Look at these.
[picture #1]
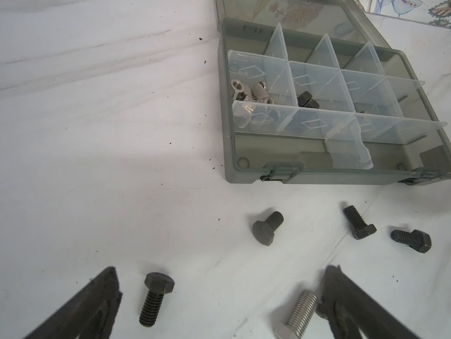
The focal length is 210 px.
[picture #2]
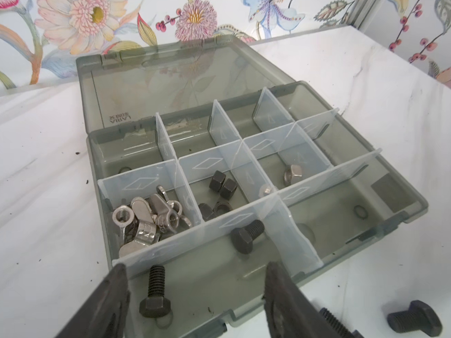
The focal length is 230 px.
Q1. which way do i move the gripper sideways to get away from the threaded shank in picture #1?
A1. left

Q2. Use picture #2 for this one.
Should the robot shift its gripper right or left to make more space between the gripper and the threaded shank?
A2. right

